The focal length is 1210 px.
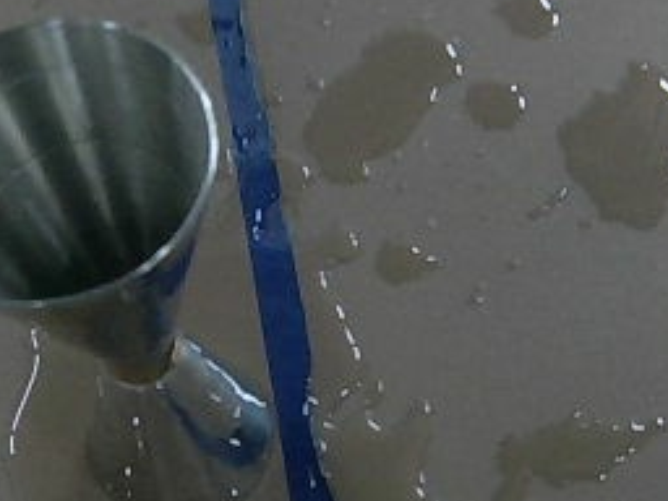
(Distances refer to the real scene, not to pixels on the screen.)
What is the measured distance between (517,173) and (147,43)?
14.2cm

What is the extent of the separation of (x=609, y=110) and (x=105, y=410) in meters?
0.14

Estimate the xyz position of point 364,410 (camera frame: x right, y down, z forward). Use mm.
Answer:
(7, 36, 270)

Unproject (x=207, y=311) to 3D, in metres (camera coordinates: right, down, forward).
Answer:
(-0.030, 0.014, 0.284)

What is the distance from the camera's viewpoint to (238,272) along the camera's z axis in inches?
11.36

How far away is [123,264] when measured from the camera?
0.686ft

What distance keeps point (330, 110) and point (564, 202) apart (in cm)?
6.3

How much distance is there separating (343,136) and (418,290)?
0.05 metres

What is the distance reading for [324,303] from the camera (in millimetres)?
284

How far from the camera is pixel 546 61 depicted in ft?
1.03

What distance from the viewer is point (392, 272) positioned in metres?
0.29

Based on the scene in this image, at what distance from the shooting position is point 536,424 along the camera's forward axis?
26.7cm

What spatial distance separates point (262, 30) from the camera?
324mm

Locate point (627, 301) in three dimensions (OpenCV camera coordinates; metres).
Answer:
(0.067, 0.012, 0.281)

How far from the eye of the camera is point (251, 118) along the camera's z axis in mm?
311

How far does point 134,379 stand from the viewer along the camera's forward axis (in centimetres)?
22.7

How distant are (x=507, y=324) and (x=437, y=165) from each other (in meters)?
0.05
